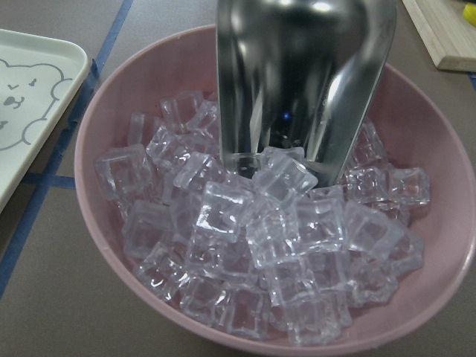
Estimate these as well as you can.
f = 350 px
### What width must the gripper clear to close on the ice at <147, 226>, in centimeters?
2.4 cm

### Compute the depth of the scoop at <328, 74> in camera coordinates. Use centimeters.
19.3 cm

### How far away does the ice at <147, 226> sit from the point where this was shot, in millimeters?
176 mm

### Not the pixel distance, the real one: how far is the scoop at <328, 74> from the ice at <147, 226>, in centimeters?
12.8 cm

